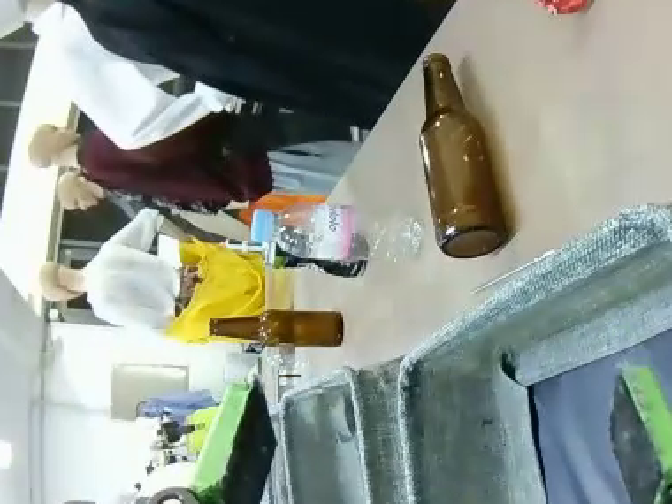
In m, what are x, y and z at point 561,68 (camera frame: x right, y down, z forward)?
(0.154, -0.128, 0.412)

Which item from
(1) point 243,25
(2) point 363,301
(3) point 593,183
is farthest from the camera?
(2) point 363,301

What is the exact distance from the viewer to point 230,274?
9.165 ft

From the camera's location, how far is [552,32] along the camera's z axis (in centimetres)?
42.3

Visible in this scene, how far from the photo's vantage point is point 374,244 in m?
0.808

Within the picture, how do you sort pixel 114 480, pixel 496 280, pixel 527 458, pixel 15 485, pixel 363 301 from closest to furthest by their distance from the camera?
pixel 527 458 → pixel 496 280 → pixel 363 301 → pixel 15 485 → pixel 114 480

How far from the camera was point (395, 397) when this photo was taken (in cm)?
52.3

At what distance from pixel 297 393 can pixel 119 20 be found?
497 millimetres

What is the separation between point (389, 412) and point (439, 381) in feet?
0.301

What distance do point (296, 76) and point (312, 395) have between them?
1.305 feet

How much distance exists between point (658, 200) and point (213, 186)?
2042 mm

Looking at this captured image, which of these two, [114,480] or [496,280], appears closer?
[496,280]

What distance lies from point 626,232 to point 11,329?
511.1cm

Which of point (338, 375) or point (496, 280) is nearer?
point (496, 280)

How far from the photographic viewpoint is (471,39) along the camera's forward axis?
1.825 ft

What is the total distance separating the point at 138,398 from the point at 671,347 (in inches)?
225.82

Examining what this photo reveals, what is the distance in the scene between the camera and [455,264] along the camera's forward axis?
0.573 m

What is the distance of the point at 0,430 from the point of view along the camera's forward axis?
4.052 meters

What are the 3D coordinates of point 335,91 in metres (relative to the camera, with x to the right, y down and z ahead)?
(-0.004, -0.211, 0.829)

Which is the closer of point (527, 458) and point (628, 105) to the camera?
point (628, 105)

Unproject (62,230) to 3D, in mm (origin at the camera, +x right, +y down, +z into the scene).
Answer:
(-2349, -156, 5180)

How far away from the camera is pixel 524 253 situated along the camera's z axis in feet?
1.501

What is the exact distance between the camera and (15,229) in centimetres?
487.4
